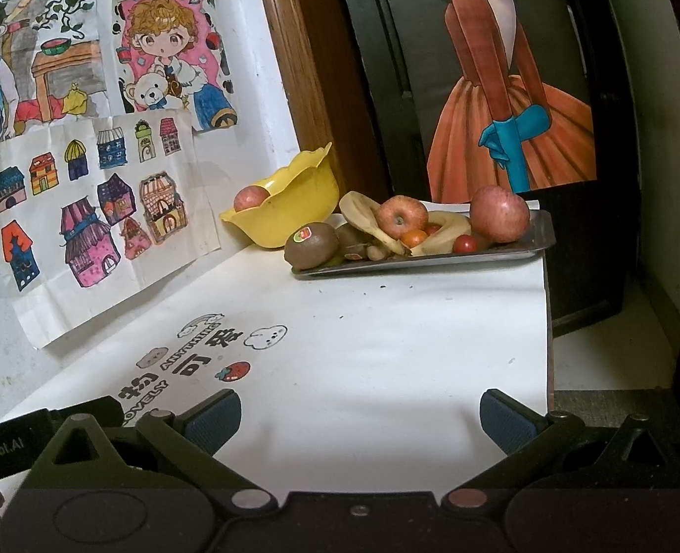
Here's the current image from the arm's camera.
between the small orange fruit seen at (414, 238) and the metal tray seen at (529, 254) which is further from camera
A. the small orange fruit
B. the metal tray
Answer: A
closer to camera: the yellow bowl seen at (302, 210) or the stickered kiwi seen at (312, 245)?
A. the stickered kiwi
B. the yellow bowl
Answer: A
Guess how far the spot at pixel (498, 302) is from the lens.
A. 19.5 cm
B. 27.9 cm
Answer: B
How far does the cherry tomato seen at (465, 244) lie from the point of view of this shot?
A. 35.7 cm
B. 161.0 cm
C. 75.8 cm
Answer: A
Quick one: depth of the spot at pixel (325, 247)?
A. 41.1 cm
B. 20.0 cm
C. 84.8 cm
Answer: A
